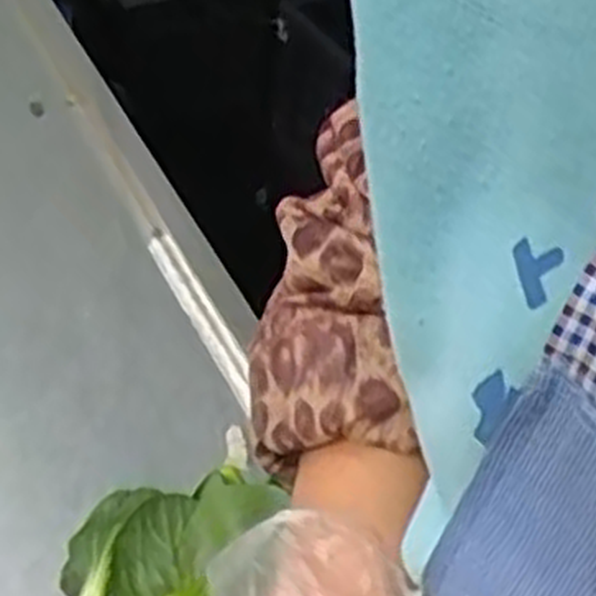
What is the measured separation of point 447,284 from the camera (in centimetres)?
29.5

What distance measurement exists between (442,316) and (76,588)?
0.272 meters

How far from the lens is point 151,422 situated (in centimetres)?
56.1

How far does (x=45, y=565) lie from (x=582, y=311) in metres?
0.348

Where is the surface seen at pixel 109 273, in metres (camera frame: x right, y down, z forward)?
(-0.117, -0.015, 0.665)

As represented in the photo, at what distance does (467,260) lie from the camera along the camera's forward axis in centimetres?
28.3

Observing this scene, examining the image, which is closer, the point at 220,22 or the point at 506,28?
the point at 506,28

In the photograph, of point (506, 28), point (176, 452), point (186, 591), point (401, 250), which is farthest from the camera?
point (176, 452)

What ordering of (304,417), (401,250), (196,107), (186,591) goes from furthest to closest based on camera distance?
(196,107)
(186,591)
(304,417)
(401,250)

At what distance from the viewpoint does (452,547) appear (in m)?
0.306

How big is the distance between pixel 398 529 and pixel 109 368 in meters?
0.254

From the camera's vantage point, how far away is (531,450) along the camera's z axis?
262 millimetres

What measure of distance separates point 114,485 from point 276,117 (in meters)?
1.016

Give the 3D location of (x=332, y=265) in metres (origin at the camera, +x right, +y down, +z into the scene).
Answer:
(0.013, -0.013, 0.413)

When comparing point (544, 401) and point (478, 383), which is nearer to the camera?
point (544, 401)

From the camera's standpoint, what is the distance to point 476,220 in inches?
10.86

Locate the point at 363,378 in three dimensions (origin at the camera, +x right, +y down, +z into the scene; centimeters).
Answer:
(2.4, 3.0, 39.2)

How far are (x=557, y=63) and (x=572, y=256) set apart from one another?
0.148ft

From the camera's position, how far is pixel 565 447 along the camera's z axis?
0.252 metres

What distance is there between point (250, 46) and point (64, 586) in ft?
3.502

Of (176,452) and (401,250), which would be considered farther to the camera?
(176,452)

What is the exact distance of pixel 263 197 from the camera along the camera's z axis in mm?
1470

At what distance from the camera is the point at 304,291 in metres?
0.425
